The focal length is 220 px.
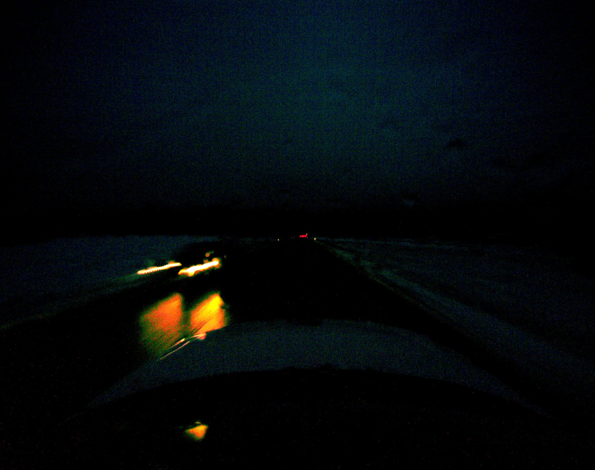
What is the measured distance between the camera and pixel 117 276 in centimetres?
1031

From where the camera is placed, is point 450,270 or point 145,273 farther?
point 450,270

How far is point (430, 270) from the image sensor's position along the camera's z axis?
529 inches

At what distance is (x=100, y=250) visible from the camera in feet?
67.4

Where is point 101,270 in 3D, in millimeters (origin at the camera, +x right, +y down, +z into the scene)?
(-9542, 1730, 10613)

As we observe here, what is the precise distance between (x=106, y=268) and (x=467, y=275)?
19078 mm

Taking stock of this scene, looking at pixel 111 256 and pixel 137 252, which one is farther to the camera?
pixel 137 252

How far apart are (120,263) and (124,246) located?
1624cm

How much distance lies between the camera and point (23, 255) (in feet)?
48.8

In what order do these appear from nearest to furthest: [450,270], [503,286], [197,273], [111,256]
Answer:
[197,273] < [503,286] < [450,270] < [111,256]

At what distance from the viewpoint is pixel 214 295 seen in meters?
6.05

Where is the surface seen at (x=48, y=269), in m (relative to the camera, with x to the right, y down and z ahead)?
(-11.30, 1.59, 9.93)

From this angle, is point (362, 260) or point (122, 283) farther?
point (362, 260)

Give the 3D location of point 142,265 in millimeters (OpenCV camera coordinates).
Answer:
(-9018, 1803, 12631)

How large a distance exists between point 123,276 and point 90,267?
2634mm

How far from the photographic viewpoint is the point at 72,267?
423 inches

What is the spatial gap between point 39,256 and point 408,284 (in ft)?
73.2

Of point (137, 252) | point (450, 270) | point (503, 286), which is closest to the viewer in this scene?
point (503, 286)

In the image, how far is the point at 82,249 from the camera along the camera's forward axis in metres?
20.3

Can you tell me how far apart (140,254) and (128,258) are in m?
1.72

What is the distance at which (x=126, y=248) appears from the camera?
74.8 ft

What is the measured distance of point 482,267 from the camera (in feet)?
58.9

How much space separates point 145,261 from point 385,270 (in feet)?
46.4
